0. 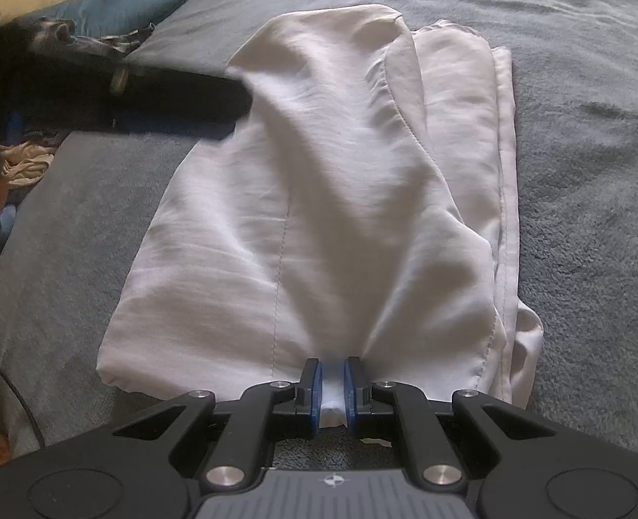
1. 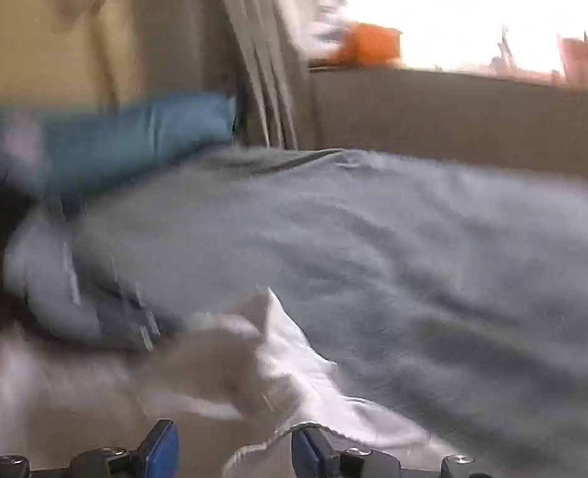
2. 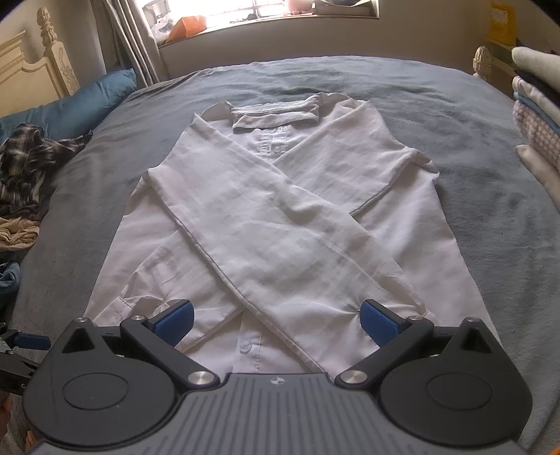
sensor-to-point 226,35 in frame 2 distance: 121cm
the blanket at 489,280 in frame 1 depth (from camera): 37cm
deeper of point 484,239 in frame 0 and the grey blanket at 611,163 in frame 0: the grey blanket at 611,163 in frame 0
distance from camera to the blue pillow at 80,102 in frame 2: 65cm
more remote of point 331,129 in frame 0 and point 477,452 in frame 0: point 331,129 in frame 0
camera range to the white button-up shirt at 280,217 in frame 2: 27cm
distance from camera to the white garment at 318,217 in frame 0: 17cm
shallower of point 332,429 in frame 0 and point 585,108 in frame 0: point 332,429 in frame 0
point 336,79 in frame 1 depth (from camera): 156cm
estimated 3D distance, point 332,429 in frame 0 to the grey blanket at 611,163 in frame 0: 21cm
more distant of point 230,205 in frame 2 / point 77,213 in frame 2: point 77,213 in frame 2
